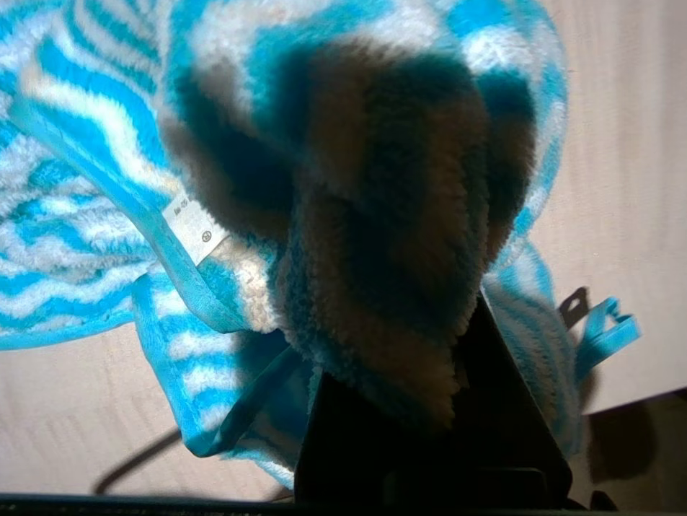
Question: How much distance separates the camera from the spot at (604, 85)?
Answer: 21.2 centimeters

Question: Looking at this photo, what's the depth of the spot at (164, 478)?
Answer: 23.1 centimeters

Question: What distance separates the spot at (607, 282) from the spot at (216, 471)?
Answer: 21.8 centimeters

